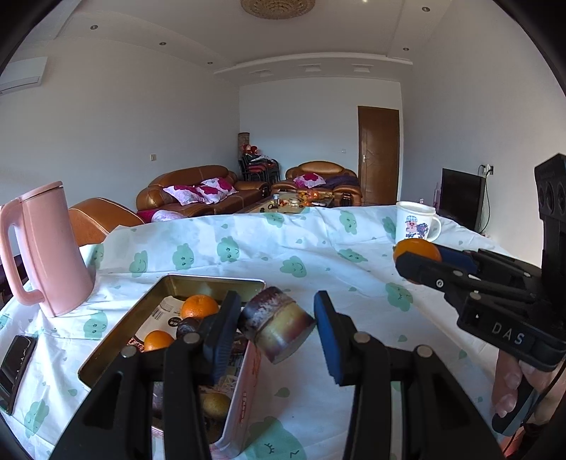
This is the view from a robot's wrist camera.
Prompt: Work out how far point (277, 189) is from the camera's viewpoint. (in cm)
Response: 356.1 cm

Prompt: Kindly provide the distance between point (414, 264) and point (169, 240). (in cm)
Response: 42.1 cm

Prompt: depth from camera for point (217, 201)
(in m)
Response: 2.648 m

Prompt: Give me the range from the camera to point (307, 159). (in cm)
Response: 421.8 cm

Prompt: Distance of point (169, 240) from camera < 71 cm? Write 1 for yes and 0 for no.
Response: 1

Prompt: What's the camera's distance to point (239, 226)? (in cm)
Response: 44.5 cm

